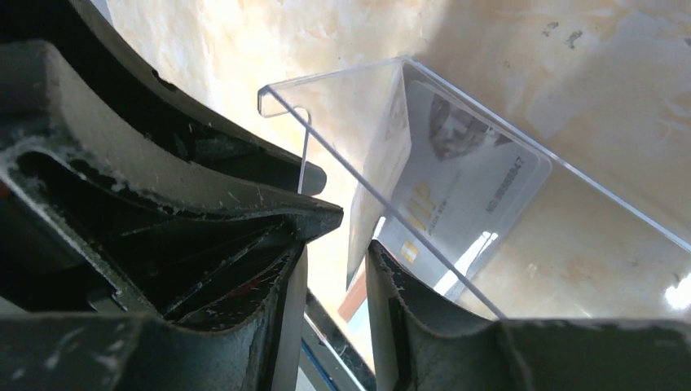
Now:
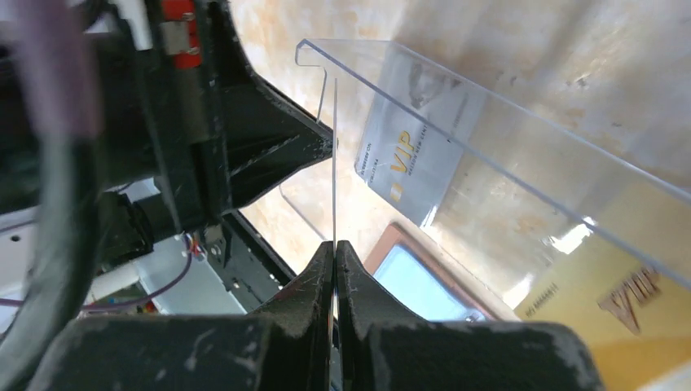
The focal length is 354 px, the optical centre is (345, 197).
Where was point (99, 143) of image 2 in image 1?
moved
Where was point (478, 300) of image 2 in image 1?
hidden
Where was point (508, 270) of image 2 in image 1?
hidden
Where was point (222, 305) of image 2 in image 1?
hidden
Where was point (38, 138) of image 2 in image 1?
out of view
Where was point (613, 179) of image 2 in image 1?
out of view
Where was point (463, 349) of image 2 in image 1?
on the gripper
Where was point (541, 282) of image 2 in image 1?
hidden
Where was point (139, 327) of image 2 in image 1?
on the gripper
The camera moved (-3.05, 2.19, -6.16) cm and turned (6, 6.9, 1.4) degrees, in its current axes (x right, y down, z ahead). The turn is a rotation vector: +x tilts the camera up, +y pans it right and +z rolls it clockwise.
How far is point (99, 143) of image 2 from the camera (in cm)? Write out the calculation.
Match in image 1: it moved, so can't triangulate
Depth by eye ~ 11.4 cm
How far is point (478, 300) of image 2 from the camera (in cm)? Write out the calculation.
Match in image 1: hidden, so can't triangulate
Depth by eye ~ 22.2 cm
